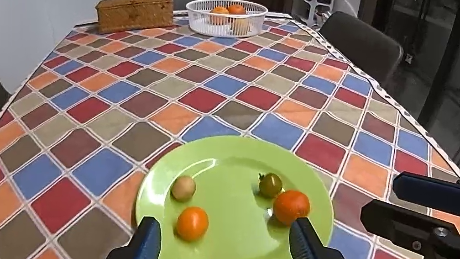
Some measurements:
From the viewpoint of this photo, the green plate located at (x=242, y=254) is 272 mm away.
From the lens, the green fruit located at (x=269, y=184) is about 321 mm away.
From where the picture was taken, the white basket located at (x=216, y=25) is about 779 mm away.
Between the woven box located at (x=150, y=11) and the small orange located at (x=191, y=225), the one that lies farther from the camera is the woven box.
